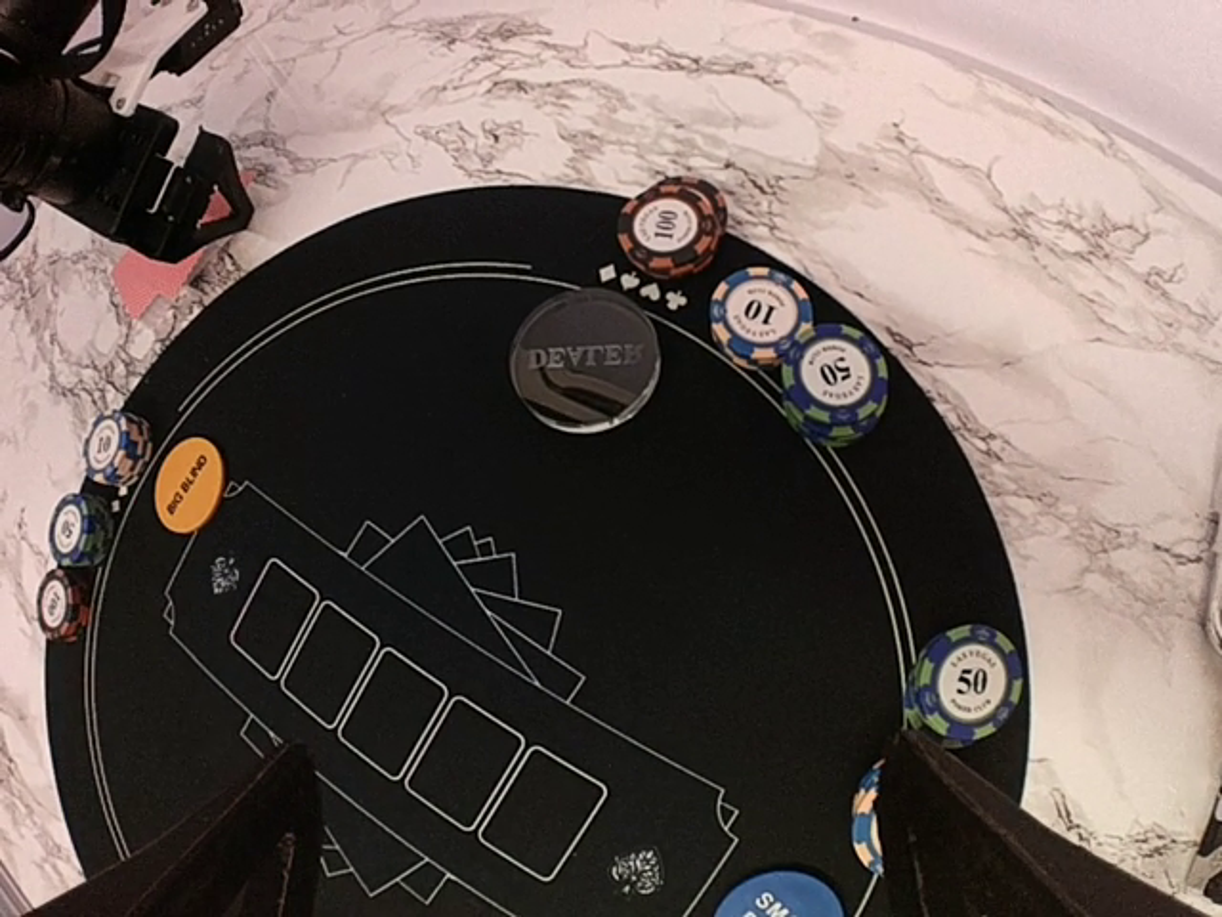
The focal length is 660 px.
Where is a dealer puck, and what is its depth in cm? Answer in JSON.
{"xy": [585, 358], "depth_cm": 25.9}
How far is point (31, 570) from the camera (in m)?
0.302
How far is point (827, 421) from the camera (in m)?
0.225
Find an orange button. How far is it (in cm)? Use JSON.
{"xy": [189, 484], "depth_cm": 28.4}
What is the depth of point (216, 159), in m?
0.262
